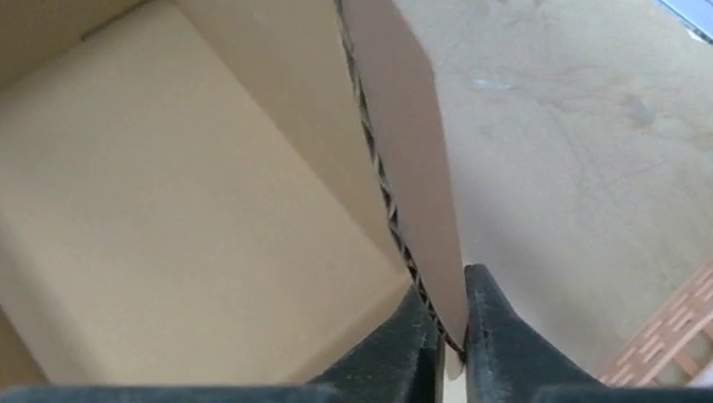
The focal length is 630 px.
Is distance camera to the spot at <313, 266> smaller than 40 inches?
yes
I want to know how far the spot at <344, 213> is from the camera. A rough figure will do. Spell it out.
fourteen inches
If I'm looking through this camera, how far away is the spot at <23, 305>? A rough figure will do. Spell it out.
fifteen inches
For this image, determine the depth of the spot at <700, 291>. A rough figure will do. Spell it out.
eleven inches
